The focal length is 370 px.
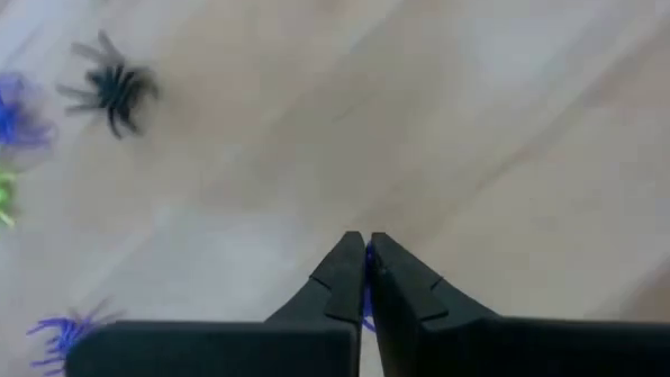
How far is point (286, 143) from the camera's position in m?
0.128

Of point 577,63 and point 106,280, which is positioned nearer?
point 577,63

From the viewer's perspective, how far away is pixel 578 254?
5.32 inches

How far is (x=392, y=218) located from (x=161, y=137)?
0.088m

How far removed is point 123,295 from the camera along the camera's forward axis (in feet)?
0.466

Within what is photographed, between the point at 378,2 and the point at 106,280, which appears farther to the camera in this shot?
the point at 106,280

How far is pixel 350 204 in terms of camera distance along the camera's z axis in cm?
13.2

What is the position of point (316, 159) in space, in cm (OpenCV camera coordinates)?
(-0.7, -1.0, 12.9)

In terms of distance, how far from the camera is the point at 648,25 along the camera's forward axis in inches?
4.64

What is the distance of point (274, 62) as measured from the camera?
122mm

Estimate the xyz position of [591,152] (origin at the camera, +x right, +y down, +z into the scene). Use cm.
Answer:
(9.0, -1.3, 12.7)

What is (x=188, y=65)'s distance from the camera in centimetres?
12.3

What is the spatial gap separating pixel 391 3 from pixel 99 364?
0.395ft

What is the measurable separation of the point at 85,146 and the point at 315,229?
0.088 meters

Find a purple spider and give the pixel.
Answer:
(368, 308)

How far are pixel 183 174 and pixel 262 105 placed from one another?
0.038 m

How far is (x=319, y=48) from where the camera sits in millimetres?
121
